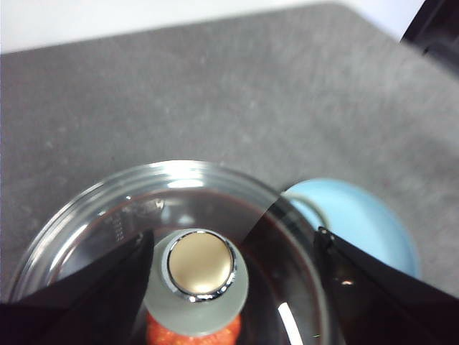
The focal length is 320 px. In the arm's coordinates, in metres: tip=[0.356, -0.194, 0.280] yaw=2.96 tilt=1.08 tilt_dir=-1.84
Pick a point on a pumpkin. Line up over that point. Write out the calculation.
Pumpkin: pixel (158, 334)
Where the gripper would land: (214, 300)
Error right in the image ≈ -0.030 m
Error up in the image ≈ -0.010 m
Image right, in the arm's axes = (cos(yaw), sin(yaw)) = (cos(2.96), sin(2.96)) = (-0.984, 0.181)
Image up, in the arm's axes = (-sin(yaw), cos(yaw)) = (-0.181, -0.984)
Move = error right · image right + error up · image up = -0.030 · (-0.984, 0.181) + (-0.010) · (-0.181, -0.984) = (0.031, 0.004) m
New position = tip + move = (0.356, -0.194) + (0.031, 0.004) = (0.387, -0.190) m
Distance to move = √(0.031² + 0.004²) = 0.031 m
Lined up before moving (within 0.02 m)? 0.031 ≥ 0.02, so no
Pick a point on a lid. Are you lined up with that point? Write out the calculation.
Lid: pixel (232, 255)
Where the gripper would land: (214, 300)
Error right in the image ≈ 0.009 m
Error up in the image ≈ 0.028 m
Image right, in the arm's axes = (cos(yaw), sin(yaw)) = (cos(2.96), sin(2.96)) = (-0.984, 0.181)
Image up, in the arm's axes = (-sin(yaw), cos(yaw)) = (-0.181, -0.984)
Move = error right · image right + error up · image up = 0.009 · (-0.984, 0.181) + 0.028 · (-0.181, -0.984) = (-0.014, -0.026) m
New position = tip + move = (0.356, -0.194) + (-0.014, -0.026) = (0.342, -0.220) m
Distance to move = √((-0.014)² + (-0.026)²) = 0.030 m
Lined up (within 0.02 m)? 0.030 ≥ 0.02, so no
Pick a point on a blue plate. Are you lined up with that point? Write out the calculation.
Blue plate: pixel (356, 215)
Where the gripper would land: (214, 300)
Error right in the image ≈ 0.220 m
Error up in the image ≈ 0.198 m
Image right, in the arm's axes = (cos(yaw), sin(yaw)) = (cos(2.96), sin(2.96)) = (-0.984, 0.181)
Image up, in the arm's axes = (-sin(yaw), cos(yaw)) = (-0.181, -0.984)
Move = error right · image right + error up · image up = 0.220 · (-0.984, 0.181) + 0.198 · (-0.181, -0.984) = (-0.252, -0.155) m
New position = tip + move = (0.356, -0.194) + (-0.252, -0.155) = (0.104, -0.349) m
Distance to move = √((-0.252)² + (-0.155)²) = 0.296 m
Lined up (within 0.02 m)? 0.296 ≥ 0.02, so no
